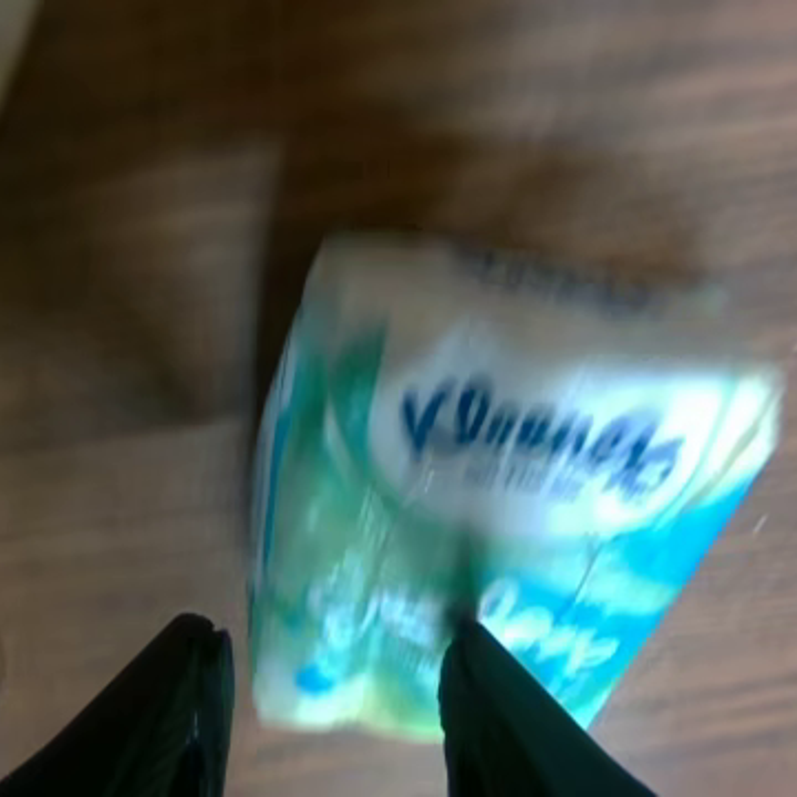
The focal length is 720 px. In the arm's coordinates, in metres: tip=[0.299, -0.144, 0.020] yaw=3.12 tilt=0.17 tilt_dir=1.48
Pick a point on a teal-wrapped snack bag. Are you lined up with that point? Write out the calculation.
Teal-wrapped snack bag: at (521, 412)
Going straight down, the gripper lands at: (323, 639)
Error right in the image ≈ 0.021 m
Error up in the image ≈ 0.038 m
Image right, in the arm's axes = (cos(yaw), sin(yaw)) = (cos(3.12), sin(3.12)) = (-1.000, 0.022)
Image up, in the arm's axes = (-sin(yaw), cos(yaw)) = (-0.022, -1.000)
Move = error right × image right + error up × image up = 0.021 × (-1.000, 0.022) + 0.038 × (-0.022, -1.000) = (-0.022, -0.038) m
Goal = tip + move = (0.299, -0.144) + (-0.022, -0.038) = (0.277, -0.182) m
Distance to move = √((-0.022)² + (-0.038)²) = 0.044 m
Lined up (within 0.02 m)? 0.044 ≥ 0.02, so no
